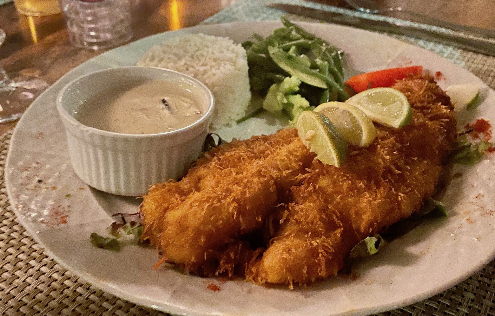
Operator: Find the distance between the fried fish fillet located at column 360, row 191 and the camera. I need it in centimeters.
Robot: 29.5 centimetres
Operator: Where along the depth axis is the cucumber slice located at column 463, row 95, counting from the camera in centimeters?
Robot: 37.5 centimetres
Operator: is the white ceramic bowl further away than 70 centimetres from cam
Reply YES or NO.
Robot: NO
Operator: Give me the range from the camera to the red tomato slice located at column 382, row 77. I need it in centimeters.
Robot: 42.1 centimetres
